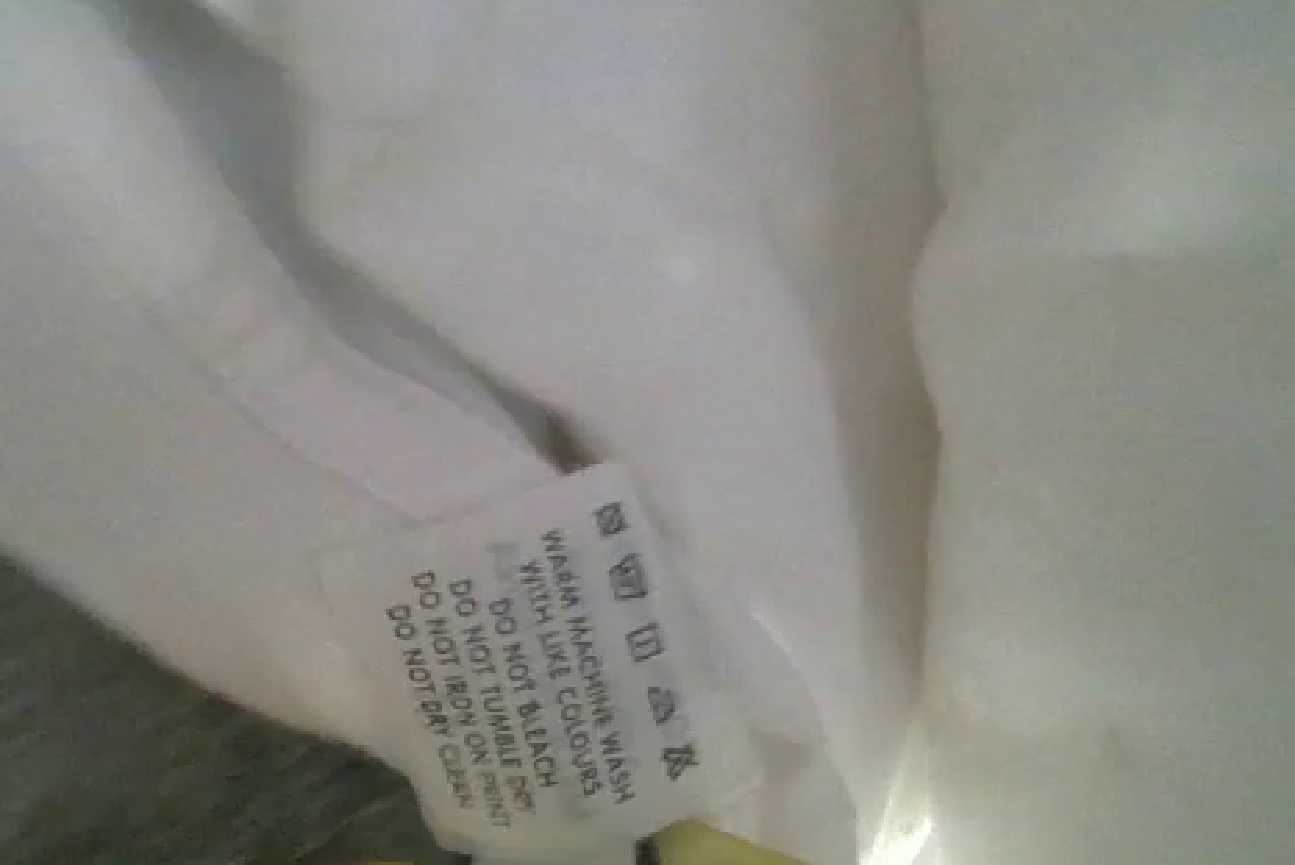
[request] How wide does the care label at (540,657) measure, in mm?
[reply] About 26 mm, judging by the image.
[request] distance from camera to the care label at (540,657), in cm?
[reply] Looks like 9.4 cm.
